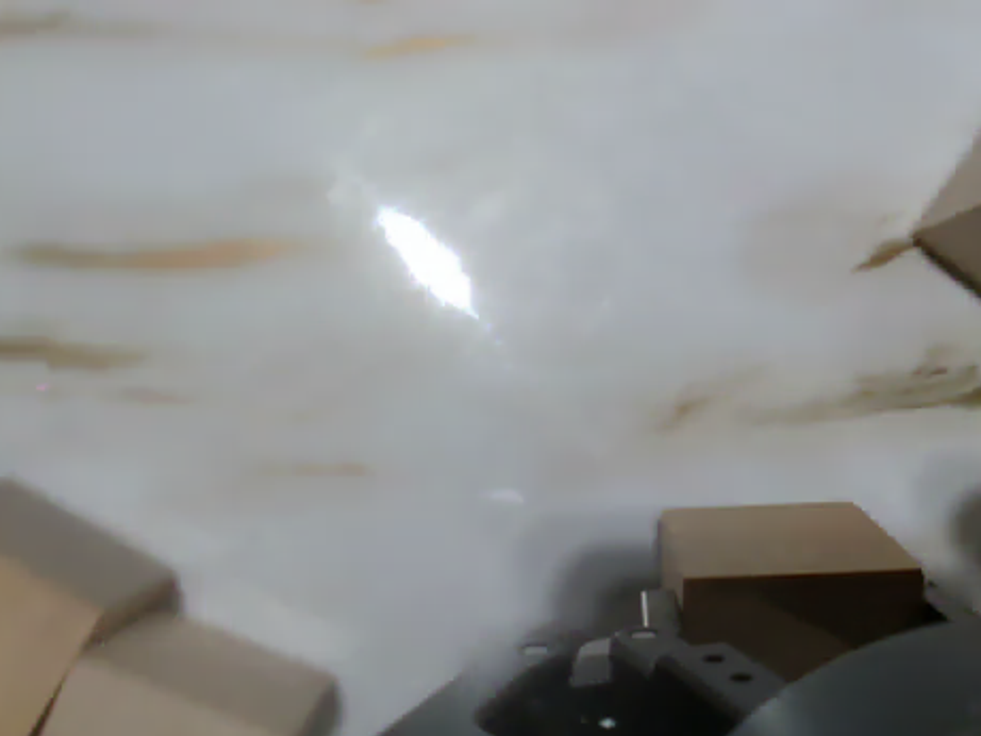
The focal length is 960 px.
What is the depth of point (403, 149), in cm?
26.4
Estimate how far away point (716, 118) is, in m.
0.28
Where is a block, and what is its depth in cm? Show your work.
Position in the image: (181, 698)
Endpoints: (62, 691), (333, 691)
Size in pixels = 333 - 62 = 271 px
Actual size: about 6.3 cm
Distance from the camera = focal length * actual size / size in pixels = 960 * 6.3 / 271 = 22.3 cm
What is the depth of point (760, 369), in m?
0.28
